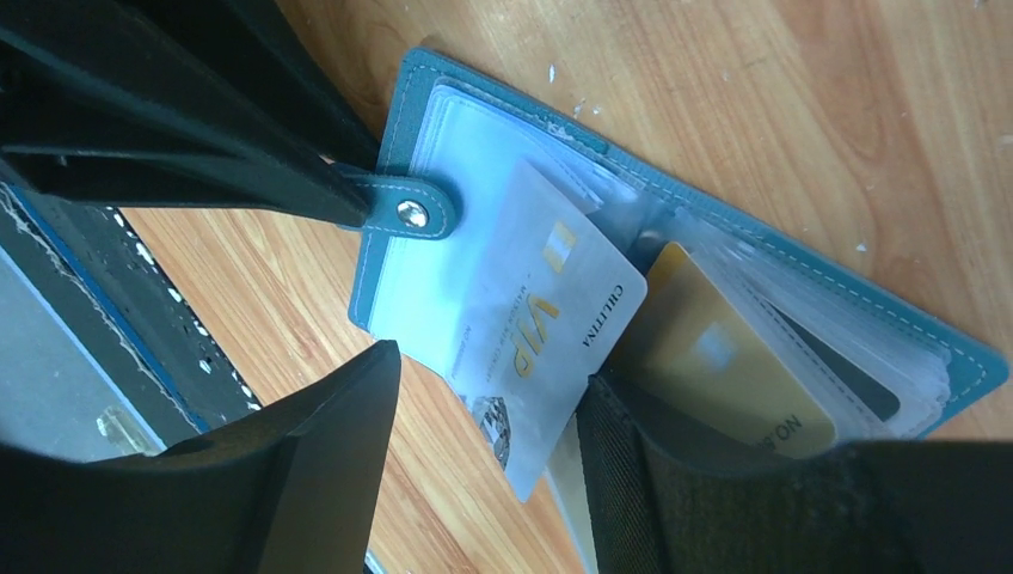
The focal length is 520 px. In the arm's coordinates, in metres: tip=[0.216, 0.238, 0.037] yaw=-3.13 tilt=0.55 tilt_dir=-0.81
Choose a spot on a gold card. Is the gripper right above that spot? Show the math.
Gold card: pixel (691, 353)
Where the gripper would land: (486, 345)
Gap right in the image ≈ 0.056 m
Gap up in the image ≈ 0.018 m
Image right, in the arm's axes = (cos(yaw), sin(yaw)) = (cos(-3.13), sin(-3.13)) = (-1.000, -0.012)
Image up, in the arm's axes = (-sin(yaw), cos(yaw)) = (0.012, -1.000)
Move = gap right × image right + gap up × image up = 0.056 × (-1.000, -0.012) + 0.018 × (0.012, -1.000) = (-0.056, -0.019) m
Goal = tip + move = (0.216, 0.238) + (-0.056, -0.019) = (0.160, 0.219) m
Distance to move = √((-0.056)² + (-0.019)²) = 0.059 m
Lined up (within 0.02 m)? 0.059 ≥ 0.02, so no
